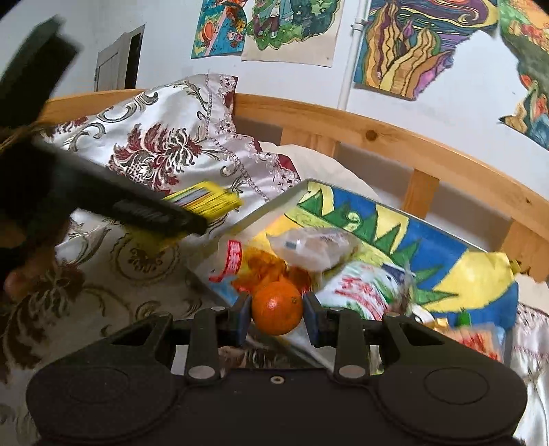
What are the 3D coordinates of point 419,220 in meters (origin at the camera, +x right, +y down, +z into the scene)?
(0.203, -0.023, 0.326)

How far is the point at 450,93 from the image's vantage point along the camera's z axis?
1.050ft

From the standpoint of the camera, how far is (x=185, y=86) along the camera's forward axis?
395mm

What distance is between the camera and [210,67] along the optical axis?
2.037 ft

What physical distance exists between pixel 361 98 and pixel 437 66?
17.1 cm

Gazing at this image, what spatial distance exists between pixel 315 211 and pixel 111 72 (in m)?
1.395

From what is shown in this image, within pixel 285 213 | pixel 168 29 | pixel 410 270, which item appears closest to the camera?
pixel 410 270

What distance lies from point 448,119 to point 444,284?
28.8 cm

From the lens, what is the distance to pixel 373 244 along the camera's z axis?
335mm

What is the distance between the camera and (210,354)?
64mm

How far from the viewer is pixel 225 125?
0.460 meters

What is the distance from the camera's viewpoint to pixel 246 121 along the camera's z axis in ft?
1.734

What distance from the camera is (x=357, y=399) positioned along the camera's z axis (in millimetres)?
46

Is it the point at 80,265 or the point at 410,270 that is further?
the point at 410,270

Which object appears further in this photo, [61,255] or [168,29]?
[168,29]

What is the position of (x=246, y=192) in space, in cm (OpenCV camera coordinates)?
(-4.6, -6.7, 38.4)

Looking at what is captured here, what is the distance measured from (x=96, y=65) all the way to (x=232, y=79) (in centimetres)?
171.8

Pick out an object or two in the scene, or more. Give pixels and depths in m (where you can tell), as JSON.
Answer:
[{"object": "painted sheet", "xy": [395, 220], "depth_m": 0.346}, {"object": "yellow snack packet", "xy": [209, 202]}, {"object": "bedspread", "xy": [165, 144], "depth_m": 0.361}, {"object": "clear bag", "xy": [312, 249]}]
